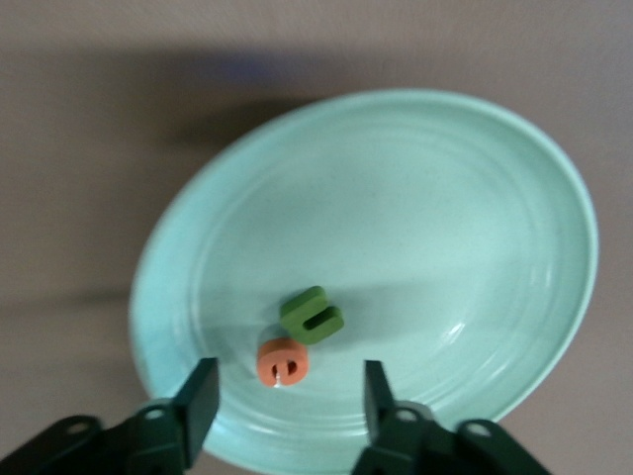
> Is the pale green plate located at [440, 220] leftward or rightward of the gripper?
right
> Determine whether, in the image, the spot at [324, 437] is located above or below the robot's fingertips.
below
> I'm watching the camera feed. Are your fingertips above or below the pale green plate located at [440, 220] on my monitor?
below
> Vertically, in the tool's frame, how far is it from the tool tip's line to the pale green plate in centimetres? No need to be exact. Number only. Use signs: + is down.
-7
